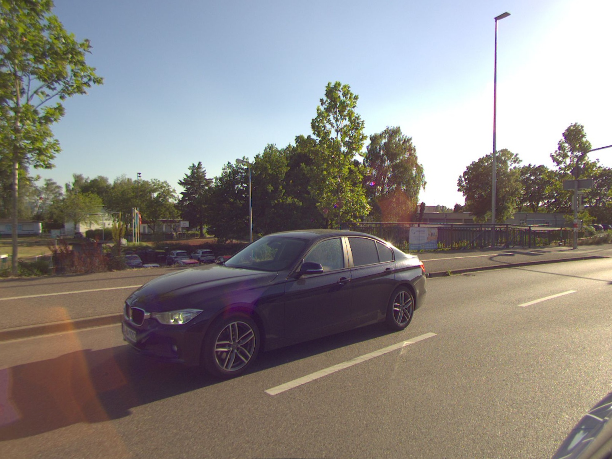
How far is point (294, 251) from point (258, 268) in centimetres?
184

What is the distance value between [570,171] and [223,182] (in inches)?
1315

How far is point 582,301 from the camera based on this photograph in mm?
7638

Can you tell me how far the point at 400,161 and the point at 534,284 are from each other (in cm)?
4354

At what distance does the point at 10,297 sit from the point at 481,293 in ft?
30.0

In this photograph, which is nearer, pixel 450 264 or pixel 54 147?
pixel 54 147

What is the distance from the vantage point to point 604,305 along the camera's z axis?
23.8 feet

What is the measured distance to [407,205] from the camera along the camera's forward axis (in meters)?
53.8

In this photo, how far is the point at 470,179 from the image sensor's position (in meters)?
68.8

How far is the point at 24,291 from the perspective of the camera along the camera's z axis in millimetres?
6902

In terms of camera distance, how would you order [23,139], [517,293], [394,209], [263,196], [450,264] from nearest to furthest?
[517,293]
[23,139]
[450,264]
[263,196]
[394,209]

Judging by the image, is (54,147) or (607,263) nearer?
(54,147)

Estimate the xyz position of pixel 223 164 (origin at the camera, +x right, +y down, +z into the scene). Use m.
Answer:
(-9.87, -7.50, 45.09)

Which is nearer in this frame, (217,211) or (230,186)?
(230,186)

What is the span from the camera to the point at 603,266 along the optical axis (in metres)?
13.9

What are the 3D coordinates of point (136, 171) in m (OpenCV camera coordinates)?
(-28.19, -9.30, 62.20)

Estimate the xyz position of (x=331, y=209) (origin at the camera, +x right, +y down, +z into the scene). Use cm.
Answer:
(109, -83, 1646)

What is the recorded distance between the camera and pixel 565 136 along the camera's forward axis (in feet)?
98.2

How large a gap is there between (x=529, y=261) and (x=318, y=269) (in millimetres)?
13220

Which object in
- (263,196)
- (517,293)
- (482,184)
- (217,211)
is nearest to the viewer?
(517,293)

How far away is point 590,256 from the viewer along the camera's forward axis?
692 inches

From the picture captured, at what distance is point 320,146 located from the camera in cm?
1497

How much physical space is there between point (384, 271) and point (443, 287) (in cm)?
452
